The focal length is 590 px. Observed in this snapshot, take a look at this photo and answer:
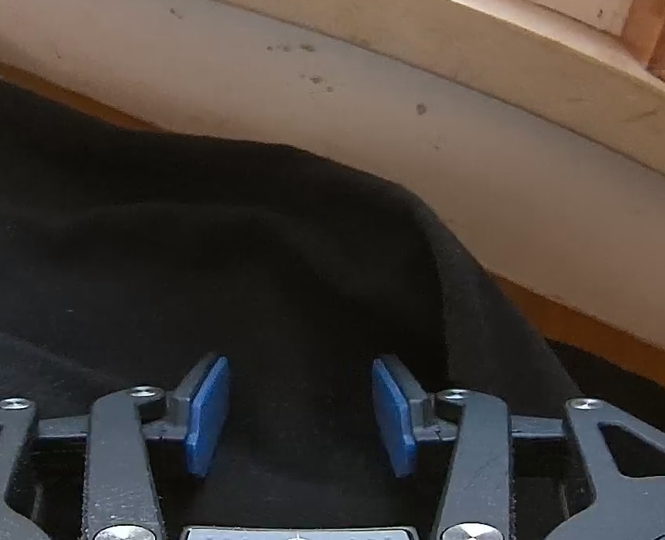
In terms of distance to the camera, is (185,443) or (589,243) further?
(589,243)

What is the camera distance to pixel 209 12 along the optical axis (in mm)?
240

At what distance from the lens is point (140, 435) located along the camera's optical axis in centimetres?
8.0

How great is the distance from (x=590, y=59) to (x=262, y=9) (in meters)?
0.14

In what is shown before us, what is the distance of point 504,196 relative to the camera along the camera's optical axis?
10.10 inches

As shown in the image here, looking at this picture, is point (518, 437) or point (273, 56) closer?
point (518, 437)

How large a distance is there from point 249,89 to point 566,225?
0.516 ft

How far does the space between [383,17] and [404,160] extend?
66 millimetres

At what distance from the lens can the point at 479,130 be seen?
244 millimetres

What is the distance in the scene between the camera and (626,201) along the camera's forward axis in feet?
0.80

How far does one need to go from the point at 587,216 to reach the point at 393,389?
0.18m

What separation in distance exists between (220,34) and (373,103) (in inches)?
2.97

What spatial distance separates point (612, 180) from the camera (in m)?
0.24

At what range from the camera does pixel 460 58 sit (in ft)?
0.70

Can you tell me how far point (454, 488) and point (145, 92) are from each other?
0.25m

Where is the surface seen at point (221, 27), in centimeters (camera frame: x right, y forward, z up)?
(-4.9, 24.2, 10.7)

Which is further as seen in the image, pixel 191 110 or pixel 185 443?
pixel 191 110

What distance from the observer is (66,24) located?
25.7 centimetres

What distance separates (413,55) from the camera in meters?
0.22

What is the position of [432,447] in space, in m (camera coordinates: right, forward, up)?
(0.017, 0.094, -0.030)

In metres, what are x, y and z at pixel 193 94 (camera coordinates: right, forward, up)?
(-0.065, 0.262, 0.082)
